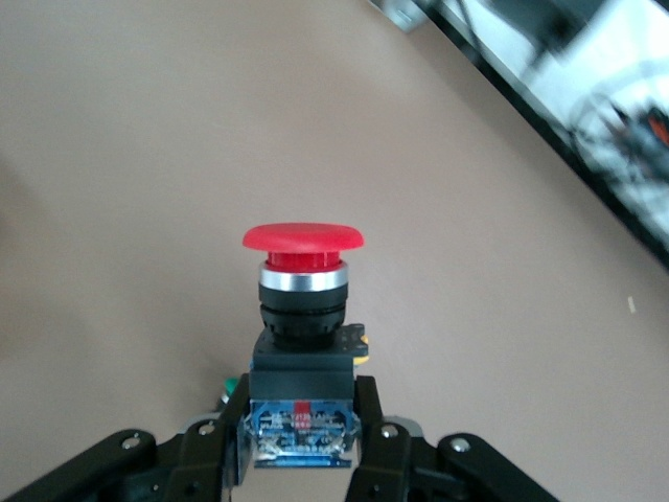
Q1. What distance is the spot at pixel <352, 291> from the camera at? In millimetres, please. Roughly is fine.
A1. 418 millimetres.

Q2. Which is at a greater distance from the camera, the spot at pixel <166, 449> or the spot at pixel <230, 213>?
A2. The spot at pixel <230, 213>.

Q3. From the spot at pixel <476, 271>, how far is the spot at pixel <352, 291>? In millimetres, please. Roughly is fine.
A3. 133 millimetres.

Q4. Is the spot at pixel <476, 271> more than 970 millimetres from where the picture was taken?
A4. No.

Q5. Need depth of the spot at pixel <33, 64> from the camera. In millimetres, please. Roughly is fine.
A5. 436 millimetres.

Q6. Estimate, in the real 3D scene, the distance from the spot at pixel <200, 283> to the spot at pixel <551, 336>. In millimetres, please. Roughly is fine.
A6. 368 millimetres.

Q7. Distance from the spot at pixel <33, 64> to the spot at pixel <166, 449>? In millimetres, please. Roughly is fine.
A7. 500 millimetres.

